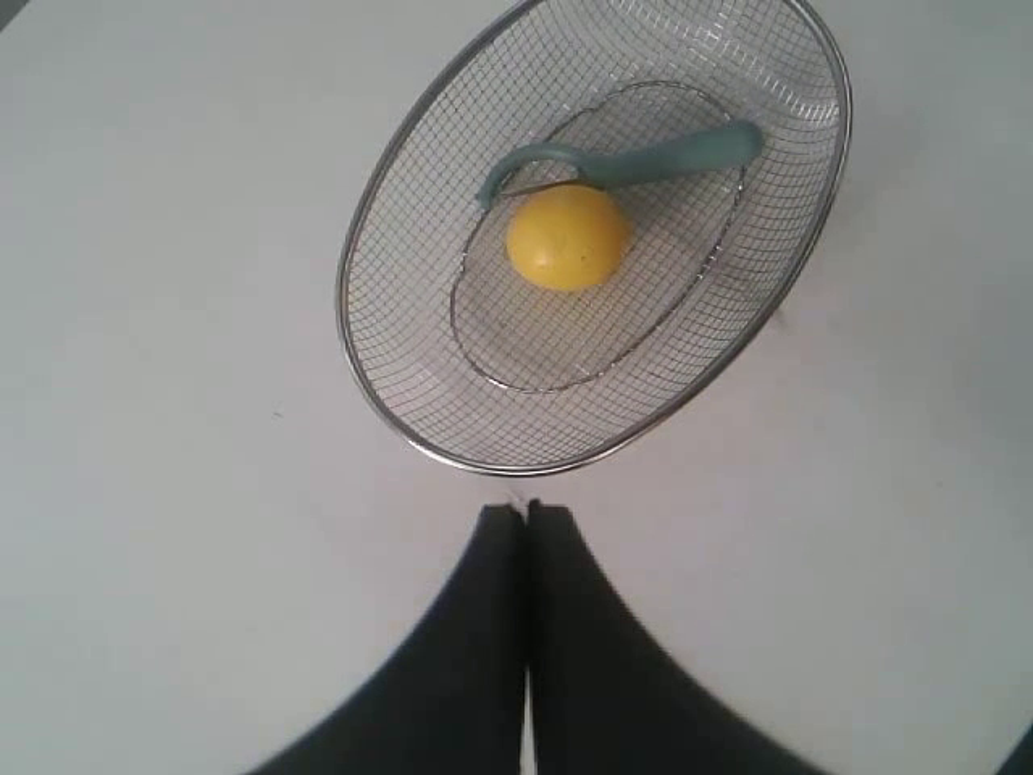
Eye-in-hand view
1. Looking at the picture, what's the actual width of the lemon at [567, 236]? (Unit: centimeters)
about 6.5 cm
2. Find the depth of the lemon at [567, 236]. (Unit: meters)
about 0.403 m
